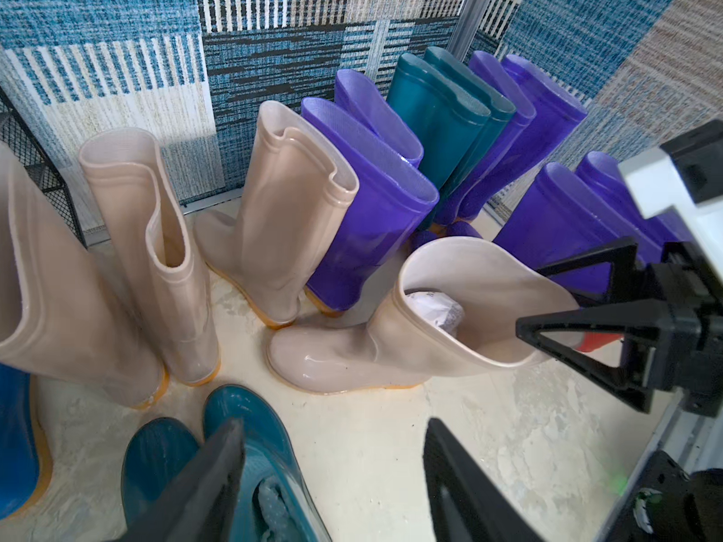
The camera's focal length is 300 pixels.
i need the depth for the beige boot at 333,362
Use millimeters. 406 millimeters
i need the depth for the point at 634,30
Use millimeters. 515 millimeters
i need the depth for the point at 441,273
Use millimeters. 294 millimeters
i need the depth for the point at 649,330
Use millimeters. 201 millimeters
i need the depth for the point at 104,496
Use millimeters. 311 millimeters
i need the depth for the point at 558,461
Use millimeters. 472 millimeters
